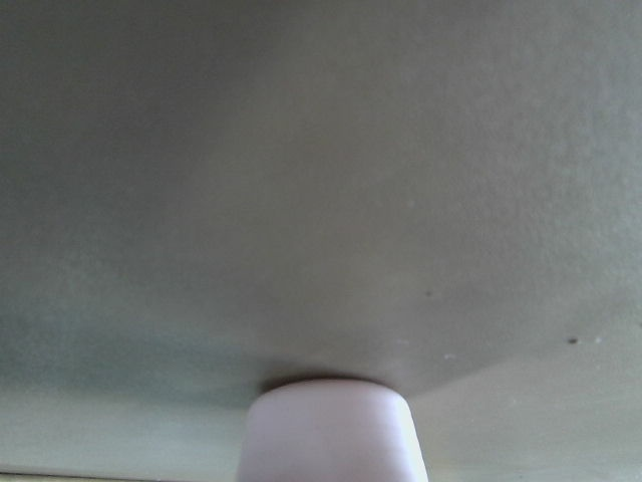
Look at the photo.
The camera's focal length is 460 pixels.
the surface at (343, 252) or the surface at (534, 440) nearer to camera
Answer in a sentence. Looking at the surface at (343, 252) and the surface at (534, 440), the camera sits closer to the surface at (343, 252).
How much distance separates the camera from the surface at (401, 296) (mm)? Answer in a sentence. From the viewpoint of this photo, the surface at (401, 296) is 105 millimeters away.
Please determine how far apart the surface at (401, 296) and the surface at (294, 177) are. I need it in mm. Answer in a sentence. The surface at (294, 177) lies at a distance from the surface at (401, 296) of about 46 millimeters.
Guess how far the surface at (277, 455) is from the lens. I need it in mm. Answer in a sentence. The range from the camera to the surface at (277, 455) is 127 millimeters.
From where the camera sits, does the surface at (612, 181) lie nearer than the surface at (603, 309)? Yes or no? yes
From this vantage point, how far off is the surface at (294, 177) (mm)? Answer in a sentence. The z-distance from the camera to the surface at (294, 177) is 71 millimeters.
